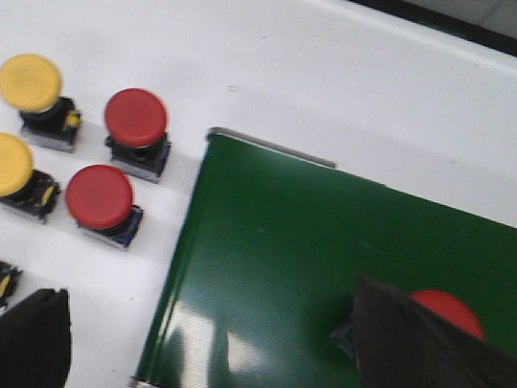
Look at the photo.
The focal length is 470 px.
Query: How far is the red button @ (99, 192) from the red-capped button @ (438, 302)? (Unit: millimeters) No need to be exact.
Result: Between the red button @ (99, 192) and the red-capped button @ (438, 302), the distance is 180 millimeters.
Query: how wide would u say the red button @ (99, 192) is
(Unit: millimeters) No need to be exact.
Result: From the image, the width of the red button @ (99, 192) is estimated at 36 millimeters.
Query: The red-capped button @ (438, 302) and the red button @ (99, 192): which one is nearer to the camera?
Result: Of the red-capped button @ (438, 302) and the red button @ (99, 192), the shallower in depth is the red-capped button.
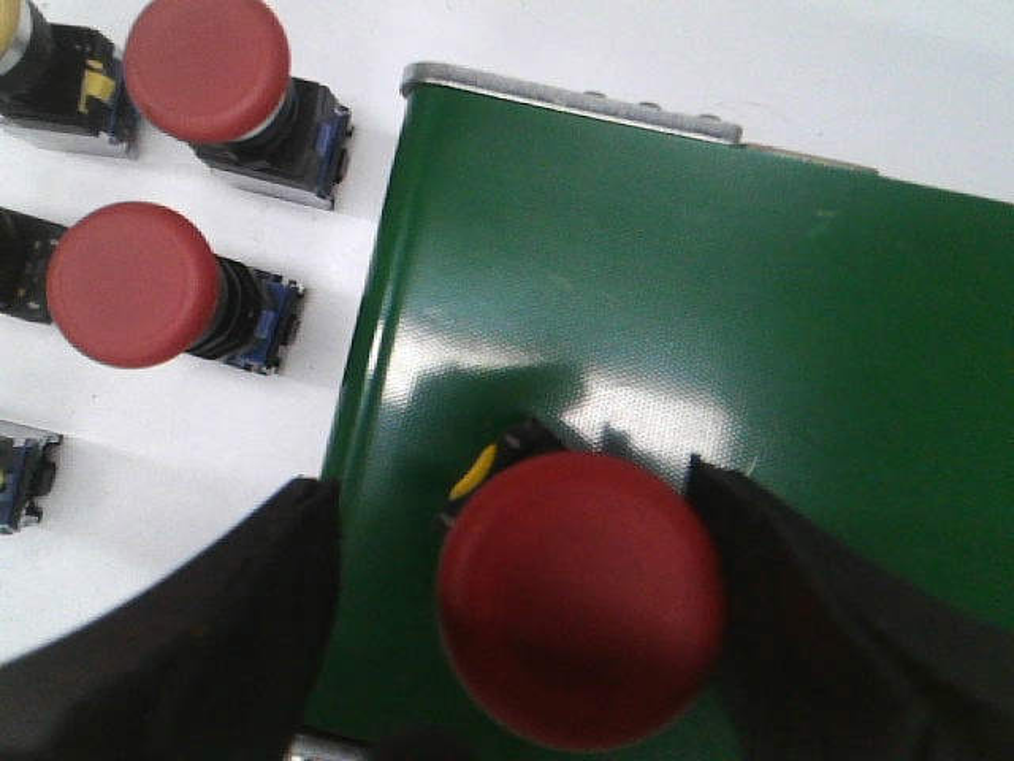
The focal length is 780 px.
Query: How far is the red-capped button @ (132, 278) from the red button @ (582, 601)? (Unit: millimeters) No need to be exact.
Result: Between the red-capped button @ (132, 278) and the red button @ (582, 601), the distance is 127 millimeters.
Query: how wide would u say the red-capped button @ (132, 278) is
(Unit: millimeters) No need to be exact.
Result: From the image, the width of the red-capped button @ (132, 278) is estimated at 37 millimeters.
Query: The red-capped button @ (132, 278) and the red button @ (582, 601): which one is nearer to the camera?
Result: Of the red-capped button @ (132, 278) and the red button @ (582, 601), the shallower in depth is the red button.
